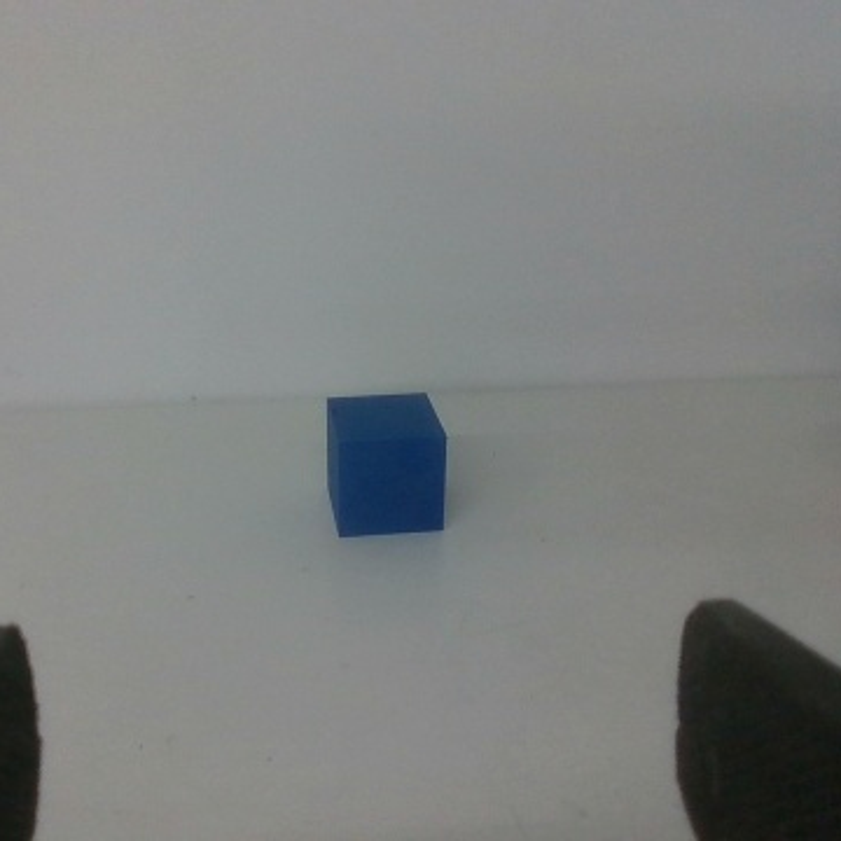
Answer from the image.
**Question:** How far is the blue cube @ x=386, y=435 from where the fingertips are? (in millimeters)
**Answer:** 368

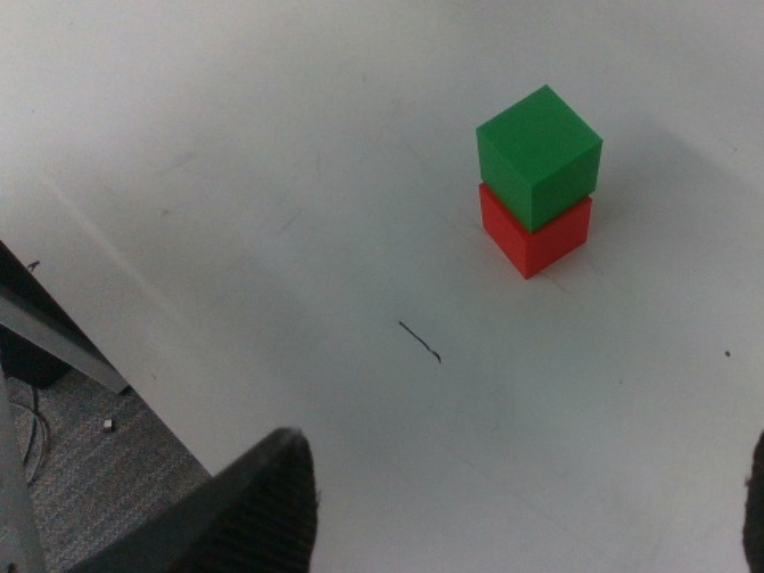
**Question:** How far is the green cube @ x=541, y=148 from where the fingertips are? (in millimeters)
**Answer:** 287

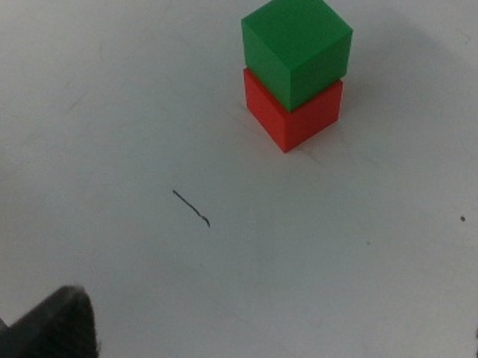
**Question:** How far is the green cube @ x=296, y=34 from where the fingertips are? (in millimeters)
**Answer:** 289

